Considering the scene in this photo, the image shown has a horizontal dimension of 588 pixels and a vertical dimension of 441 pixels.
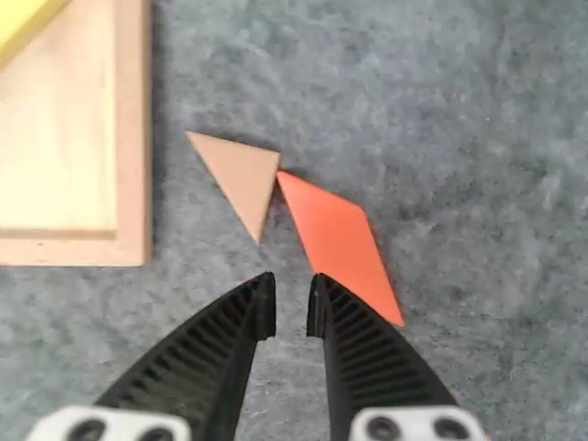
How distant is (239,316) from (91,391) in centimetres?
9.7

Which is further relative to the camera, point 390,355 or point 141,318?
point 141,318

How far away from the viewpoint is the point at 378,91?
0.16 m

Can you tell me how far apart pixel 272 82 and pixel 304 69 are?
0.042 feet

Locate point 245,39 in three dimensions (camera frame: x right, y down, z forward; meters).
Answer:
(-0.016, -0.064, 0.153)

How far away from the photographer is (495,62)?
15.8 cm

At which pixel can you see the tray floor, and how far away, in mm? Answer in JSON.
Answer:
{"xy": [64, 138], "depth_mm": 154}

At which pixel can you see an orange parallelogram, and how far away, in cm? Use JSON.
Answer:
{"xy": [340, 243], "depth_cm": 16.0}

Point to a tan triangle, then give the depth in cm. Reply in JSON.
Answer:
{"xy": [241, 175], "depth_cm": 15.1}

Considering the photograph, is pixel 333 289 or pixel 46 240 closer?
pixel 333 289

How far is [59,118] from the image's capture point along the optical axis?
15.3cm

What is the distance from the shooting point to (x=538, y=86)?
0.524ft

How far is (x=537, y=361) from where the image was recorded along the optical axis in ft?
0.57

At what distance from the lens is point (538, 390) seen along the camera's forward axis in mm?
177

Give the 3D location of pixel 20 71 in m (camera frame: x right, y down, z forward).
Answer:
(-0.097, -0.052, 0.150)

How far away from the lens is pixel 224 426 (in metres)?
0.09

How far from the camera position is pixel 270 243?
163 millimetres

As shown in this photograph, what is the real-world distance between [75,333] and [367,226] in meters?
0.12

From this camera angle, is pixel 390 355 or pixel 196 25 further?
pixel 196 25
